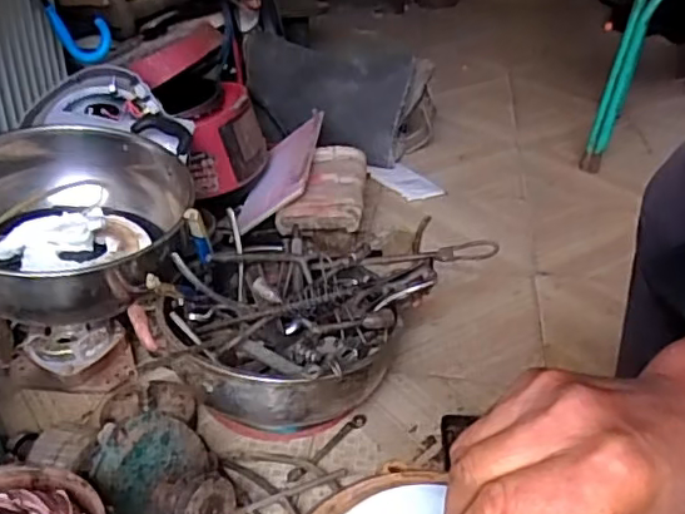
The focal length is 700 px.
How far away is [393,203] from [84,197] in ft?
2.12

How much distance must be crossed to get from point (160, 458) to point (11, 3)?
34.62 inches

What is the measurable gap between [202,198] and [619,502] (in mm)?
1130

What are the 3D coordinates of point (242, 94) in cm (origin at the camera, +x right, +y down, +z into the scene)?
(-19.0, -30.2, 134.2)

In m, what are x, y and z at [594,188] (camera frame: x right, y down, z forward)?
(0.543, -0.143, 1.560)

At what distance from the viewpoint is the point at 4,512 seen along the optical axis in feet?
1.84

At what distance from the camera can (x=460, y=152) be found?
1.72 meters

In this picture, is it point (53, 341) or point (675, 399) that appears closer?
point (675, 399)

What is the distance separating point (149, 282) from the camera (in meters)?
0.83

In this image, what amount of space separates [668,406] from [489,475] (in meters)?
0.08

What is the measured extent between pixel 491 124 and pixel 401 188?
1.562 ft

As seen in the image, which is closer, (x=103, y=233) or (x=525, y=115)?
(x=103, y=233)

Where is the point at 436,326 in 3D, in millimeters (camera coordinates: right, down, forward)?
(145, 110, 1094)

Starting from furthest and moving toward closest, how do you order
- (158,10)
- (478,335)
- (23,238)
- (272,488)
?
1. (158,10)
2. (478,335)
3. (23,238)
4. (272,488)

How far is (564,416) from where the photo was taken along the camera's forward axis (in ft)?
0.88

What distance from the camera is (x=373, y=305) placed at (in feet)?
3.07

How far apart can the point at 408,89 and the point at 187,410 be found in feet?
3.18

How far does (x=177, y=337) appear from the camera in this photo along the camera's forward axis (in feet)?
2.78

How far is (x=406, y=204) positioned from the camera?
1472 mm

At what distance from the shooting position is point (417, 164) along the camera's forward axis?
1.65 meters

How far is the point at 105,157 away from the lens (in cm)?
108.2

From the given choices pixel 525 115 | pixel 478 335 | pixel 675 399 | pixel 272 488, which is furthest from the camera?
pixel 525 115

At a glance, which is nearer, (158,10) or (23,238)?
(23,238)
